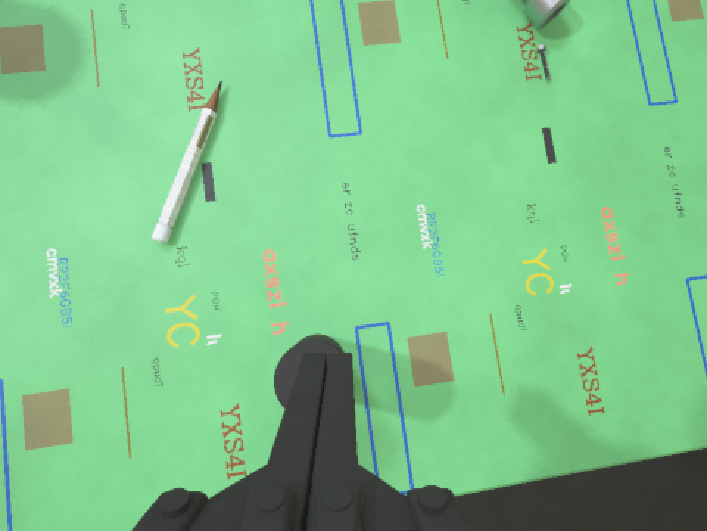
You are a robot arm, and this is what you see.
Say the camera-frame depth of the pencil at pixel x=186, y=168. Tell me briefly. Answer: Around 9.7in.
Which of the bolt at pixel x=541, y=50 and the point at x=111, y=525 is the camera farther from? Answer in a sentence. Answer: That would be the bolt at pixel x=541, y=50.
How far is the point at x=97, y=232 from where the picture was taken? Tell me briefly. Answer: About 9.8in from the camera.
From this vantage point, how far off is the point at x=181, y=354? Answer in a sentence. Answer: I'd estimate 9.6in.
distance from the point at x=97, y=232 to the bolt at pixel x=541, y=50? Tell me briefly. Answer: Just about 10.6in.
